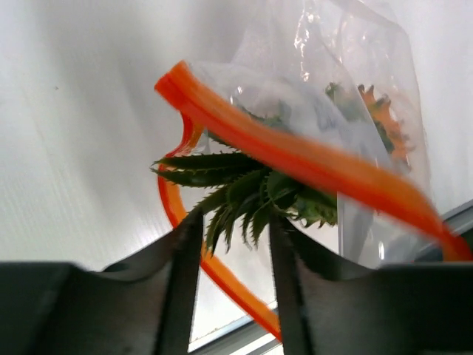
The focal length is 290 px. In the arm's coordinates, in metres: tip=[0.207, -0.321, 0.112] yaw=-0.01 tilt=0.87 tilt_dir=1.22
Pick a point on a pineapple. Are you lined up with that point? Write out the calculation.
Pineapple: at (244, 185)
Where the gripper would land, going straight down: (234, 208)
Error right in the image ≈ 0.004 m
Error up in the image ≈ 0.012 m
Image right, in the arm's axes = (cos(yaw), sin(yaw)) = (cos(-0.01), sin(-0.01)) = (1.000, -0.010)
Image up, in the arm's axes = (-sin(yaw), cos(yaw)) = (0.010, 1.000)
Move = error right × image right + error up × image up = 0.004 × (1.000, -0.010) + 0.012 × (0.010, 1.000) = (0.004, 0.012) m
New position = tip + move = (0.207, -0.321) + (0.004, 0.012) = (0.211, -0.309) m
Distance to move = √(0.004² + 0.012²) = 0.013 m
Lined up (within 0.02 m)? 0.013 < 0.02, so yes
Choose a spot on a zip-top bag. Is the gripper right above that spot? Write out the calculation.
Zip-top bag: at (355, 75)
Where the gripper would land, going straight down: (234, 208)
Error right in the image ≈ 0.171 m
Error up in the image ≈ 0.107 m
Image right, in the arm's axes = (cos(yaw), sin(yaw)) = (cos(-0.01), sin(-0.01)) = (1.000, -0.010)
Image up, in the arm's axes = (-sin(yaw), cos(yaw)) = (0.010, 1.000)
Move = error right × image right + error up × image up = 0.171 × (1.000, -0.010) + 0.107 × (0.010, 1.000) = (0.172, 0.105) m
New position = tip + move = (0.207, -0.321) + (0.172, 0.105) = (0.379, -0.216) m
Distance to move = √(0.172² + 0.105²) = 0.202 m
Lined up (within 0.02 m)? 0.202 ≥ 0.02, so no
